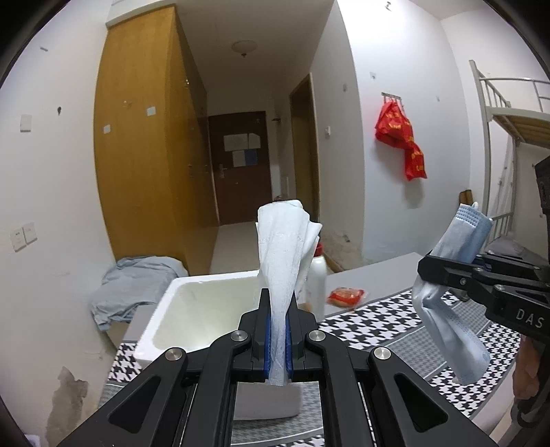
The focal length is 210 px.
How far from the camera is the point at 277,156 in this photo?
361.8 centimetres

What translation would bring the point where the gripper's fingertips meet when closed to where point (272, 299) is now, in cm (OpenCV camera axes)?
(-0.2, -0.5, -2.8)

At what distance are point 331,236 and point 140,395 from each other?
202.4cm

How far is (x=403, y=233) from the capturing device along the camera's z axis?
4.938 feet

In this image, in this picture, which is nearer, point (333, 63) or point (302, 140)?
point (333, 63)

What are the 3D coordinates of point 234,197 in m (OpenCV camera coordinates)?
(-0.753, -0.756, 3.719)

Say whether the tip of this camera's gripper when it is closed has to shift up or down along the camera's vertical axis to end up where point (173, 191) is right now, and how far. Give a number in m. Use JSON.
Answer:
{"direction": "up", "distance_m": 0.345}

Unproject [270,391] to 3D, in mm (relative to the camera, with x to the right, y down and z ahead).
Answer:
(-7, 166, 188)

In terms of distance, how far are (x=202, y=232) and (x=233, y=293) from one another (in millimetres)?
1942

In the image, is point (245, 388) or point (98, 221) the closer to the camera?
point (245, 388)

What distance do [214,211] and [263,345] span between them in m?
3.499

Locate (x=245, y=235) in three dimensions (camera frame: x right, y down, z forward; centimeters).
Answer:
(-47.3, -5.2, 320.3)

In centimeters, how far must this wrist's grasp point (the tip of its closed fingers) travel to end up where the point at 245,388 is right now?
13.6

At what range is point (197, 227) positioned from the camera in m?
1.878

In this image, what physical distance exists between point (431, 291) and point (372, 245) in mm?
1493

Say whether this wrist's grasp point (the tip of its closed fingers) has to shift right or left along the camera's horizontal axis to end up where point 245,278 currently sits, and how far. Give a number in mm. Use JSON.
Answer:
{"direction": "left", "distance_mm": 46}

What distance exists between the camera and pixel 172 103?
1.136 m

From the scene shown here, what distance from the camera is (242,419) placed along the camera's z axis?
215 mm

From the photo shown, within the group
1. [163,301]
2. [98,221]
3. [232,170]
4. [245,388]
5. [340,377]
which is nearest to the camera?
[340,377]

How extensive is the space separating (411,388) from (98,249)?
5.156 feet

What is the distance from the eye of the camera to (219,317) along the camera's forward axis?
31.7 centimetres

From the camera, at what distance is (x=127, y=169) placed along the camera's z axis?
1057 millimetres

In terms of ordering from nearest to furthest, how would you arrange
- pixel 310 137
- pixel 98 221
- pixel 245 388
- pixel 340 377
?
pixel 340 377 < pixel 245 388 < pixel 98 221 < pixel 310 137

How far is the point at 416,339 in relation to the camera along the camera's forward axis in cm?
31.5

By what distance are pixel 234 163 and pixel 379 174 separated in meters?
2.797

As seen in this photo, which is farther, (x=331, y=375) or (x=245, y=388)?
(x=245, y=388)

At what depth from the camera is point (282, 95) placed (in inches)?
106.38
